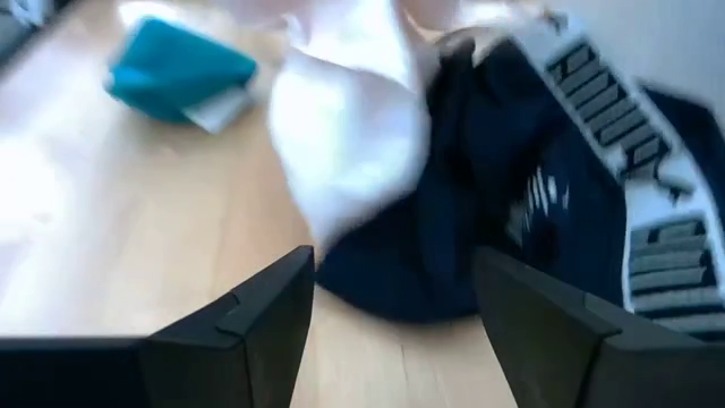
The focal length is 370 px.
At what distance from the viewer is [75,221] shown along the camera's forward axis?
0.196 metres

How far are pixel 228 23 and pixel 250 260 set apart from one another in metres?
0.283

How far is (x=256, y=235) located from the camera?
19.5cm

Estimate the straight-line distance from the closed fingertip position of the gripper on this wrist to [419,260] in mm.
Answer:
64

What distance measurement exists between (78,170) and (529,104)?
0.866 feet

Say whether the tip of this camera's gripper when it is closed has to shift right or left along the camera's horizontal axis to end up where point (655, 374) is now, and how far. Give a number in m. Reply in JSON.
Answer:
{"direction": "right", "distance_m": 0.029}

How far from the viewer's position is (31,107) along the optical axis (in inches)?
10.23

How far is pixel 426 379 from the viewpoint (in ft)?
0.493

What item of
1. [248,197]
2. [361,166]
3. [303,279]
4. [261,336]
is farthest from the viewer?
[248,197]

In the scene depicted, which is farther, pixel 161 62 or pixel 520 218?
pixel 161 62

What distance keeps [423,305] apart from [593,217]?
0.086m

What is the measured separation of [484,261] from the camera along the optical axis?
0.098 m

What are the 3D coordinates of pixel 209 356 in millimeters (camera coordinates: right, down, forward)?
(-19, 19, 46)

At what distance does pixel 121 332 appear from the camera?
15.9cm

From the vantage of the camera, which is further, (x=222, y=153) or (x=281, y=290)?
(x=222, y=153)

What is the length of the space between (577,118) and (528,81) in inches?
1.29

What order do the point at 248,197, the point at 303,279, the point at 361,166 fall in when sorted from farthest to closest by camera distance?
1. the point at 248,197
2. the point at 361,166
3. the point at 303,279

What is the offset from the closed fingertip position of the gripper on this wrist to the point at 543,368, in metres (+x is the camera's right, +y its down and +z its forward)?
(0.026, 0.015, -0.036)

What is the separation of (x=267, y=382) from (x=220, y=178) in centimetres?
17.5

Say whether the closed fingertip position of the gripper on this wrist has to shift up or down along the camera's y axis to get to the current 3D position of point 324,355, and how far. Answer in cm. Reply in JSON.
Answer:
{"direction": "down", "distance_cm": 4.6}

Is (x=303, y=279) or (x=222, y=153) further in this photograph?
(x=222, y=153)

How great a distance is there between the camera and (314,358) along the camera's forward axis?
6.08 inches

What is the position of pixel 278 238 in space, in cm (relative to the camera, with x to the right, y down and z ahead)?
(-4.4, 1.9, 19.4)

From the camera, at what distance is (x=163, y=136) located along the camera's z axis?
24.5 cm

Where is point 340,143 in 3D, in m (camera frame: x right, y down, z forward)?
(-0.009, -0.027, 0.167)

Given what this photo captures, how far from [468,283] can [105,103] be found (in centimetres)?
27.9

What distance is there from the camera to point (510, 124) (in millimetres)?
187
